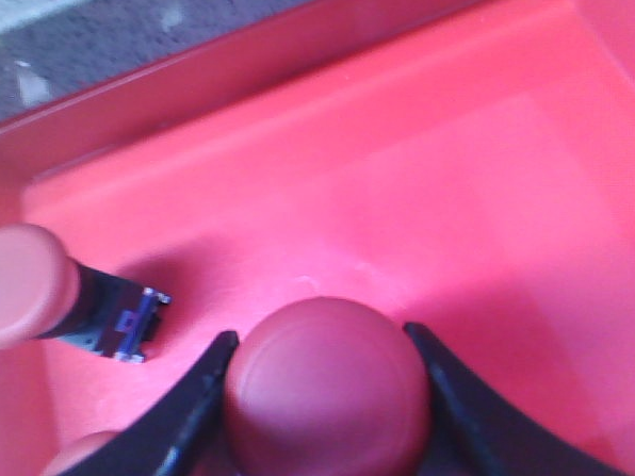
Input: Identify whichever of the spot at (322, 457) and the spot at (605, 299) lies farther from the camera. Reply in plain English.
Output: The spot at (605, 299).
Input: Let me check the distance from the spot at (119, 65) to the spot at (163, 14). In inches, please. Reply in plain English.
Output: Around 1.2 inches, point to point.
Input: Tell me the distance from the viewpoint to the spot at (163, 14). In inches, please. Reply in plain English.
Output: Looks like 7.5 inches.
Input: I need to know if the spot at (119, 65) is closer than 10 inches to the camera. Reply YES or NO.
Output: YES
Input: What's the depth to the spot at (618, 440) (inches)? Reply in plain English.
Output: 7.5 inches or so.
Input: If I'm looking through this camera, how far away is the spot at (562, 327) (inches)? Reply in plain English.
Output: Depth: 8.1 inches.
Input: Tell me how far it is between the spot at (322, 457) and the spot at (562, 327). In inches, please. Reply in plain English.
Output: ~6.1 inches
